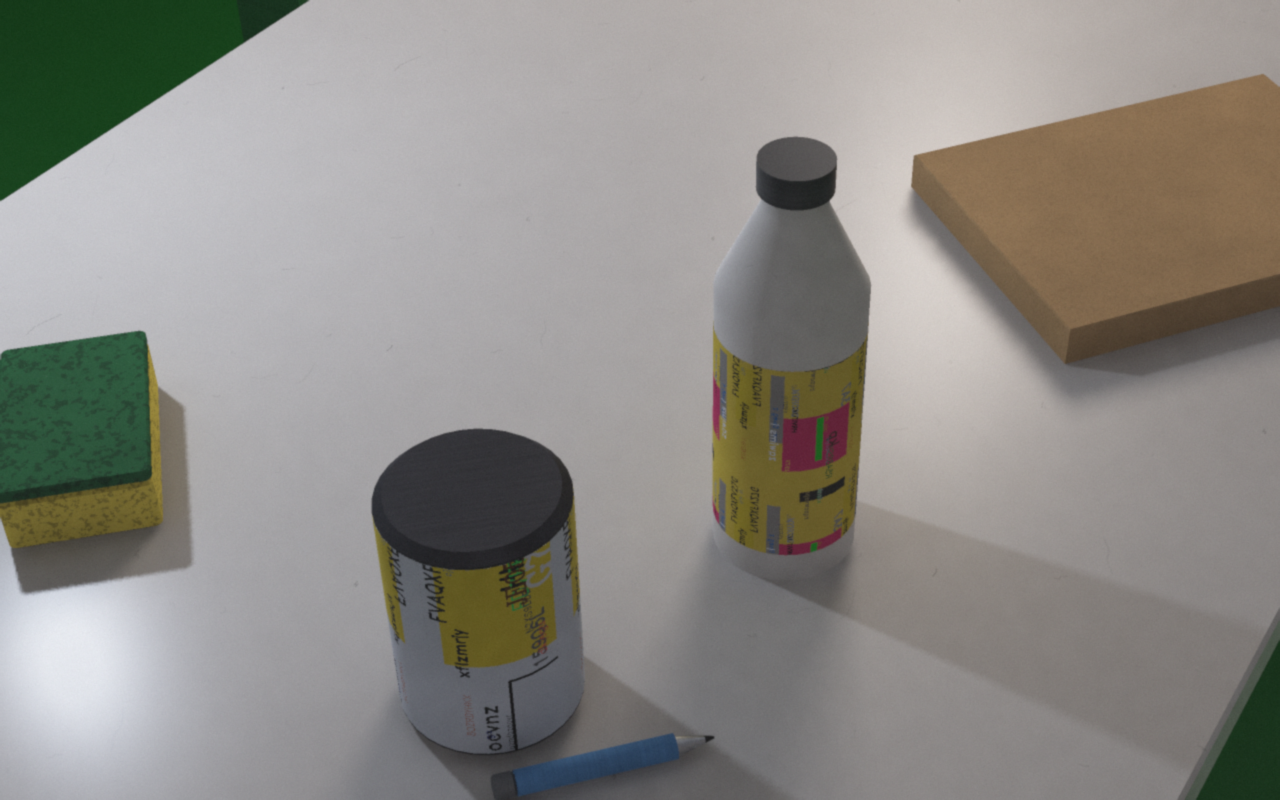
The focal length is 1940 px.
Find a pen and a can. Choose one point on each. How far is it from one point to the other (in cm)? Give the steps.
Pen: at (593, 765), depth ≈ 73.4 cm
Can: at (481, 589), depth ≈ 68.7 cm
Offset across the image ≈ 8.1 cm
Depth offset = 73.4 − 68.7 = 4.7 cm
Total distance = √(offset across the image² + depth offset²) = √(8.1² + 4.7²) = 9.4 cm
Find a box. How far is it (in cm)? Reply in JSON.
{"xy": [1124, 215], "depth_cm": 98.0}
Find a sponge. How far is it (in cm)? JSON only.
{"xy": [79, 439], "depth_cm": 84.7}
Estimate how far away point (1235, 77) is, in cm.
112.0
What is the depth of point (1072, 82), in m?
1.119
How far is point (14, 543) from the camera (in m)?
0.839
